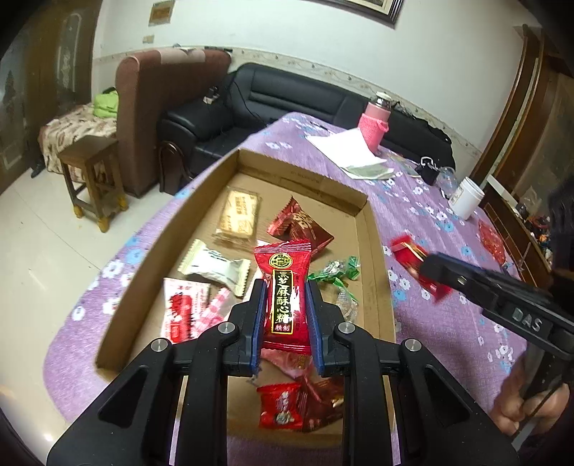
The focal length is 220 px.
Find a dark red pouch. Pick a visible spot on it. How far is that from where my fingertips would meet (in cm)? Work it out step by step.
Where the fingertips would meet: pixel (284, 292), depth ≈ 13.1 cm
Dark red pouch: pixel (303, 228), depth ≈ 22.6 cm
Forward = object depth - fingertip depth = 22.6 - 13.1 = 9.5 cm
Right of the fingertips ≈ 2.0 cm
Down from the fingertips ≈ -4.1 cm
Total distance = sqrt(forward^2 + right^2 + down^2) = sqrt(9.5^2 + 2.0^2 + (-4.1)^2) = 10.5 cm
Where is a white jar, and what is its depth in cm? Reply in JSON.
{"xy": [466, 197], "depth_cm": 46.9}
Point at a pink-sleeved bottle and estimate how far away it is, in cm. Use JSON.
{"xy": [375, 124], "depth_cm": 51.1}
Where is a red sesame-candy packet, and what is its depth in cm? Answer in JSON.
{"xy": [282, 265], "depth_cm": 12.3}
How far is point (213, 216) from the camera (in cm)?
23.9
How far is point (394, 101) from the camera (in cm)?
134.7
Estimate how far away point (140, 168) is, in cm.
111.5
